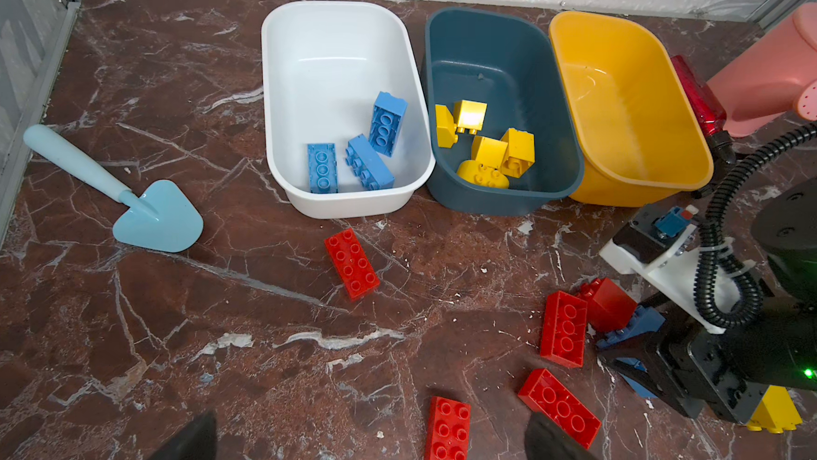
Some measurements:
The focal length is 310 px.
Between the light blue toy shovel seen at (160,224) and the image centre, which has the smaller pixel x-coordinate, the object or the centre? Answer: The object.
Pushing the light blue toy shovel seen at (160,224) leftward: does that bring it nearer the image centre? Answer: No.
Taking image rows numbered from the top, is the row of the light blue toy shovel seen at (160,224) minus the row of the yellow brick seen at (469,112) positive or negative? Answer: Positive.
